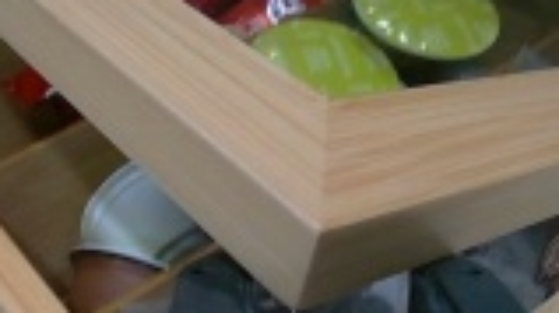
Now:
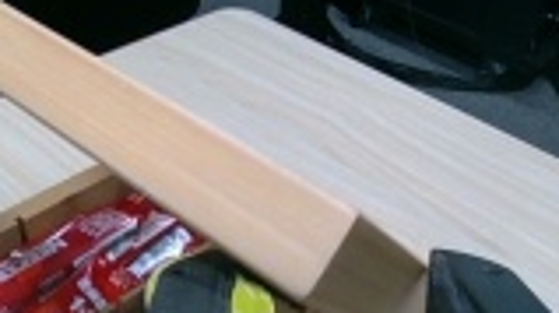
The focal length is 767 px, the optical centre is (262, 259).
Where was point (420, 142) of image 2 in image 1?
out of view
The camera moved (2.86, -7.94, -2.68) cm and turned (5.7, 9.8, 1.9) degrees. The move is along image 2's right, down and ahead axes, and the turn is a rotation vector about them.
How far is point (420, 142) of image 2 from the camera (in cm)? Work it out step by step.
Same point in image 1: out of view, so can't triangulate
Depth by eye ≈ 53.5 cm
